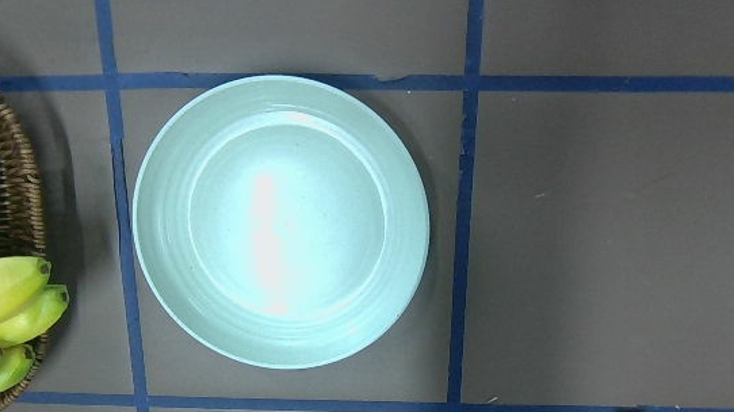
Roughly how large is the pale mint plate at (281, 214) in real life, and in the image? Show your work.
Actual size ≈ 19.6 cm
Opposite edges: (133, 222), (428, 222)
Size in pixels = 428 − 133 = 295 px
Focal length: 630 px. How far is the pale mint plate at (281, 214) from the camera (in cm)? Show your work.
Depth = focal length × actual size ÷ size in pixels = 630 × 19.6 ÷ 295 = 41.9 cm
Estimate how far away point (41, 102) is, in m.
0.42
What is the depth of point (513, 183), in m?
0.43
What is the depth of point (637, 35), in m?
0.40
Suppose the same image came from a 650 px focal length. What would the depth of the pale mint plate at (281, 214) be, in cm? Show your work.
Depth = focal length × actual size ÷ size in pixels = 650 × 19.6 ÷ 295 = 43.2 cm
